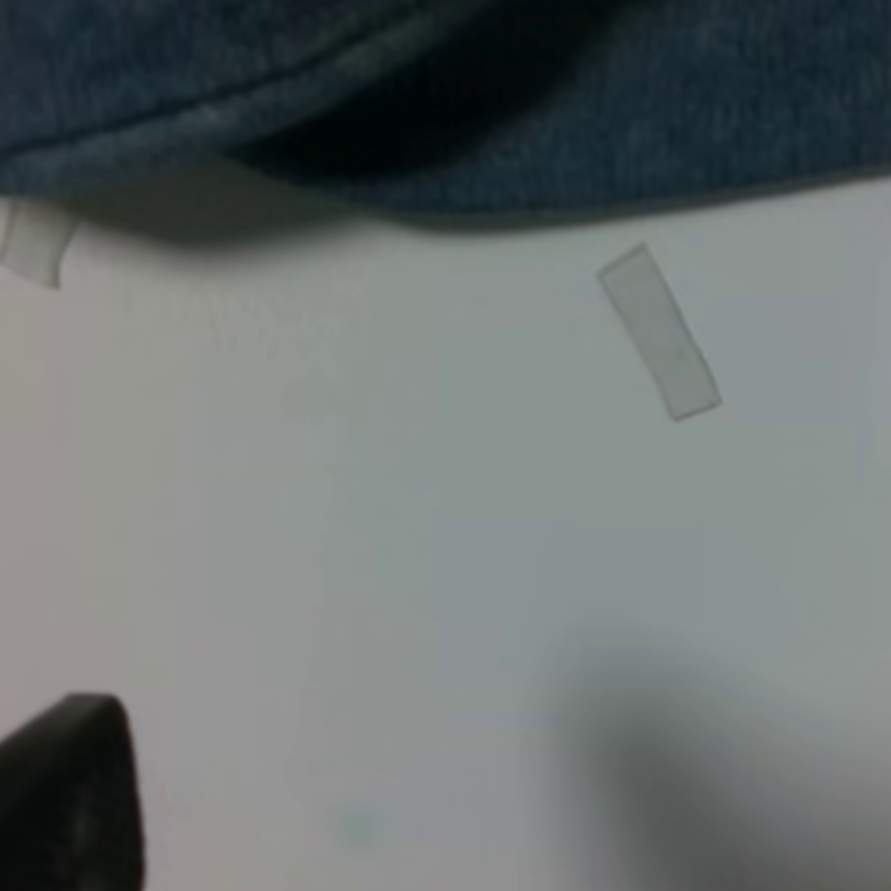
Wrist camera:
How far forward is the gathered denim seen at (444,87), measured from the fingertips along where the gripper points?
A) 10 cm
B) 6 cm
A)
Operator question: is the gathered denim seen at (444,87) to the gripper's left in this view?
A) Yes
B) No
A)
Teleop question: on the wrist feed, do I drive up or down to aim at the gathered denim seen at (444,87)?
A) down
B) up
B)
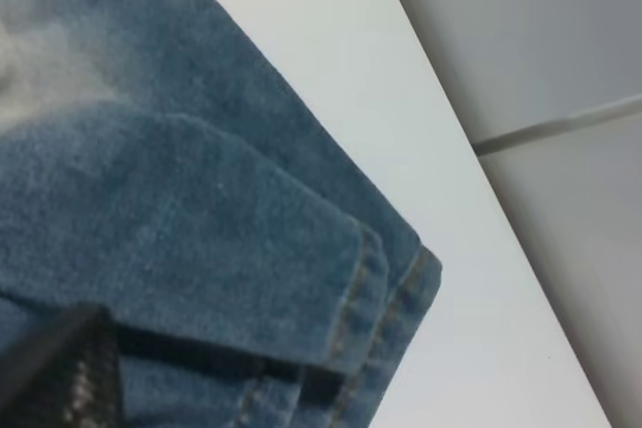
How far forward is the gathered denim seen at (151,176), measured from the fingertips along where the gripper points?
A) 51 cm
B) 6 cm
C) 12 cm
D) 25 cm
C)
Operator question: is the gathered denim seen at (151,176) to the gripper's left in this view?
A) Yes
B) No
A)
